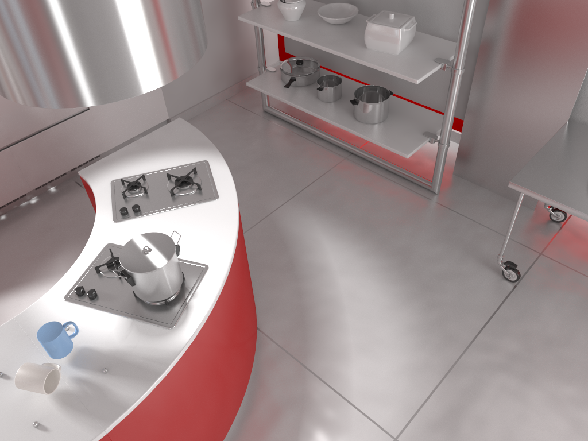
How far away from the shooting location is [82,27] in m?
1.20

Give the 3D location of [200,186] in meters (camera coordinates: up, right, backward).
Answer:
(0.15, -0.41, -2.24)

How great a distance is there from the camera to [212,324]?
1.84 meters

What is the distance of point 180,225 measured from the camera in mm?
2110

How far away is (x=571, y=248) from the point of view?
10.1ft

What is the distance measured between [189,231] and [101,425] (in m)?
0.82

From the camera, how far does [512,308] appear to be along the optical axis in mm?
2786

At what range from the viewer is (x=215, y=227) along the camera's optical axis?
2.09 meters

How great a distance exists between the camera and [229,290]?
1.97m

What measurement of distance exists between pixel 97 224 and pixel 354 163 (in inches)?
83.7

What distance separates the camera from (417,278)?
2971 millimetres

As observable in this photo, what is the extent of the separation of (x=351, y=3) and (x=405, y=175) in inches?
49.5

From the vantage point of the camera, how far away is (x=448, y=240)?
3.17 metres

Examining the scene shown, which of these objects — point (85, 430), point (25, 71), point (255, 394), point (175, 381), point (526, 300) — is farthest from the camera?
point (526, 300)

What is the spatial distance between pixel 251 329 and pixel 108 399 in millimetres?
937

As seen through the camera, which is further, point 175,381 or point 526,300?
point 526,300

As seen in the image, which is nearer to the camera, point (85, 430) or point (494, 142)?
point (85, 430)

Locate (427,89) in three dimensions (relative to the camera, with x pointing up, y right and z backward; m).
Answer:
(0.90, 0.91, -3.49)

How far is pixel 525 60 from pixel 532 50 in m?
0.07

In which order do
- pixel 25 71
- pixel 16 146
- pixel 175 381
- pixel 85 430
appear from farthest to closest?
pixel 16 146, pixel 175 381, pixel 85 430, pixel 25 71

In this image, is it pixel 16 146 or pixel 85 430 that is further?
pixel 16 146

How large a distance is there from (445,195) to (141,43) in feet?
8.63

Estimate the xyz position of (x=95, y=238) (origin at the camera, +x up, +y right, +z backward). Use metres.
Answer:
(-0.07, -0.81, -2.08)
